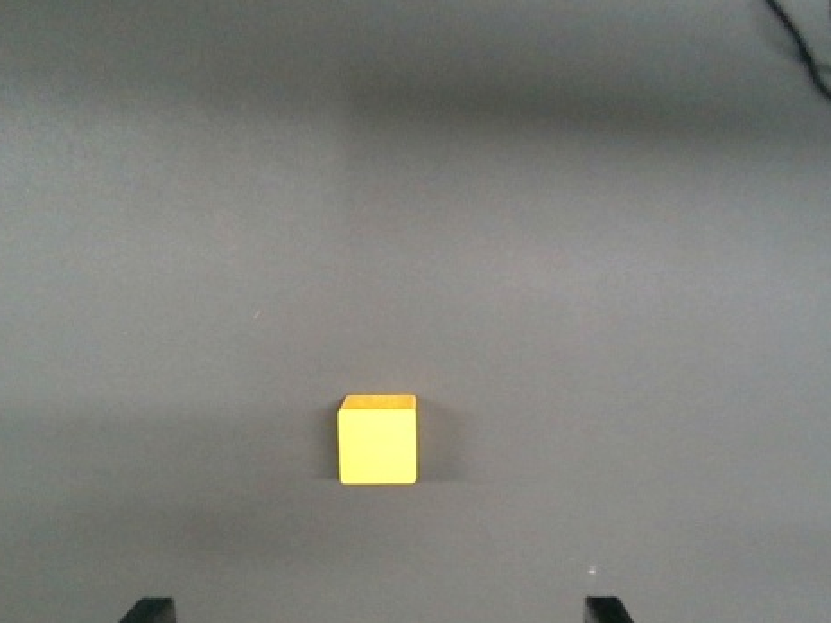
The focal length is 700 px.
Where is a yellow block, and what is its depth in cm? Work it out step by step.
Position in the image: (377, 422)
Endpoints: (340, 439), (415, 439)
Span in pixels = 415 − 340 = 75 px
Real span ≈ 4.9 cm
Depth = focal length × real span / span in pixels = 700 × 4.9 / 75 = 45.7 cm
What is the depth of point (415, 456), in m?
0.453
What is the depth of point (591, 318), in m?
0.488
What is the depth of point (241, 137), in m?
0.469
